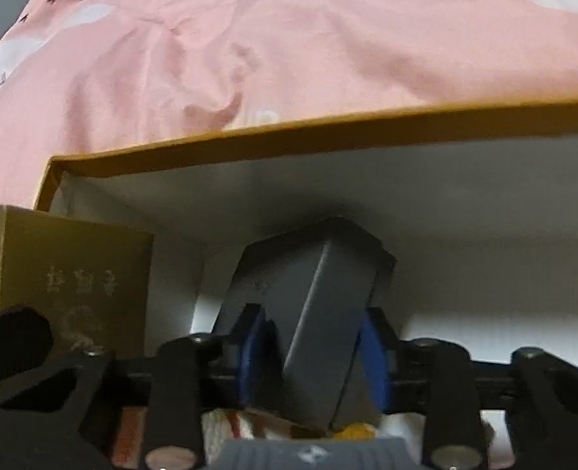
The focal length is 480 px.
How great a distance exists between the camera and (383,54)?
0.213 meters

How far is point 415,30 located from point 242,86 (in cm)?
9.5

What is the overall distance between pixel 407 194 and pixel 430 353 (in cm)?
6.7

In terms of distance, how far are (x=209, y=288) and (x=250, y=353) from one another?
12.0cm

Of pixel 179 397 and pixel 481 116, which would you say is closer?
pixel 179 397

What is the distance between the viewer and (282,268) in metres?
0.144

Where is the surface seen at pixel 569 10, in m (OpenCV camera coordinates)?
(0.131, -0.105, 0.181)

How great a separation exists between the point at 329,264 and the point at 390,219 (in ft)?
0.154

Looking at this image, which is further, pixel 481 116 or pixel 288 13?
pixel 288 13

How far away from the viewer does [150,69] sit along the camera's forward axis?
0.306 meters

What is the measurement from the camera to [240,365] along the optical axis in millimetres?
99

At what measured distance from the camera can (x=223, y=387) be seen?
95 mm

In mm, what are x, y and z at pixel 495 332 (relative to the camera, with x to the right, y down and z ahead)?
(76, 37, 165)

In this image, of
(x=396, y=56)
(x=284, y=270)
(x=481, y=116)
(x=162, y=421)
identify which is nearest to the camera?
(x=162, y=421)

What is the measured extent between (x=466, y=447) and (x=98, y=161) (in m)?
0.153

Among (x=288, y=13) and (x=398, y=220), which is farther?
(x=288, y=13)

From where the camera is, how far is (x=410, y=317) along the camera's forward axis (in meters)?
0.182

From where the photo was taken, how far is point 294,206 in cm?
16.8

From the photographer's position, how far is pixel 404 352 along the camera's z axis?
0.100m

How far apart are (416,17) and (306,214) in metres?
0.120

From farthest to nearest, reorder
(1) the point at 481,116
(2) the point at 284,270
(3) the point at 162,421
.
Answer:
(2) the point at 284,270 > (1) the point at 481,116 > (3) the point at 162,421

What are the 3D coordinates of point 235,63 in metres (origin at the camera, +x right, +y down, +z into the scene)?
(-0.031, -0.095, 0.255)

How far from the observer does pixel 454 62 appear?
7.78 inches
